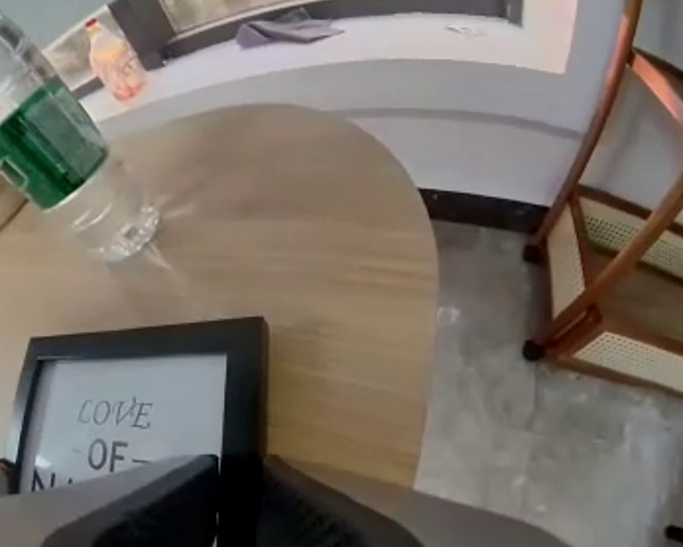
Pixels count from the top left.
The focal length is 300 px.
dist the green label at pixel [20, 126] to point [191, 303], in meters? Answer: 0.137 m
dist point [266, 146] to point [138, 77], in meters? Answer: 0.734 m
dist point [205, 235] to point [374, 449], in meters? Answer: 0.155 m
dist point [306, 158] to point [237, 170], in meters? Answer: 0.054 m
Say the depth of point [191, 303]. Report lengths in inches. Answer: 5.9 in
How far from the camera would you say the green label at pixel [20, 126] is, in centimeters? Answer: 8.7 cm
